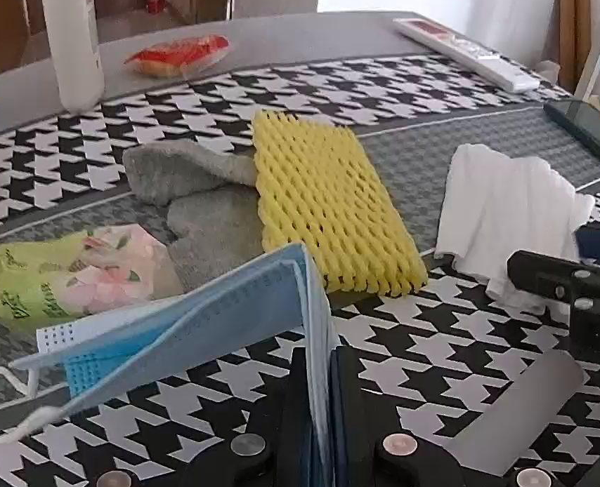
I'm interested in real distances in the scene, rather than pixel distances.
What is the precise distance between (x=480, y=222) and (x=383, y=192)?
5.5 centimetres

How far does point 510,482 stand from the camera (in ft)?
0.207

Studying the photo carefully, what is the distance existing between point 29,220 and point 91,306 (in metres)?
0.114

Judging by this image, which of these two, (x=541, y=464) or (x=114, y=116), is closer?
(x=541, y=464)

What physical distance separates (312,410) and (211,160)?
0.147 m

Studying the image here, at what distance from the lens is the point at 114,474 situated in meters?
0.068

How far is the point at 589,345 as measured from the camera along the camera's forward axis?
4.63 inches

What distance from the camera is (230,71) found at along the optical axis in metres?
0.347

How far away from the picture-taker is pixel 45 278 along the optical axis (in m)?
0.133

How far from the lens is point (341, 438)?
0.083 m

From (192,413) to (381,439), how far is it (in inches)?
3.36

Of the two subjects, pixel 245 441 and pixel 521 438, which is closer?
pixel 245 441

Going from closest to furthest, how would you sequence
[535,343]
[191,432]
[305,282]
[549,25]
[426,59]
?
[305,282] → [191,432] → [535,343] → [426,59] → [549,25]

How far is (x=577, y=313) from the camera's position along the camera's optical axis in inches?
4.75

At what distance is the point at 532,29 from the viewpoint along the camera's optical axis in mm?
1732

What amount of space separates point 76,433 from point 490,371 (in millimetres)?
161

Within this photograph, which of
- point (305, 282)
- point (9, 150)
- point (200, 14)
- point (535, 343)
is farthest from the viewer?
point (200, 14)

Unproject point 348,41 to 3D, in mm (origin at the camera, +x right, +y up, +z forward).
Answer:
(50, 217, 426)

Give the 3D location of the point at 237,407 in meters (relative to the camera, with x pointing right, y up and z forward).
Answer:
(-0.022, -0.058, 0.145)

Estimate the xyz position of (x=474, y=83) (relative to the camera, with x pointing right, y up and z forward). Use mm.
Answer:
(169, 157, 377)

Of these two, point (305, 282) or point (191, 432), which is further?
point (191, 432)

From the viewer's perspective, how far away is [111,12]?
3058mm

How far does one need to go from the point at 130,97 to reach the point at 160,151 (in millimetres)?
145
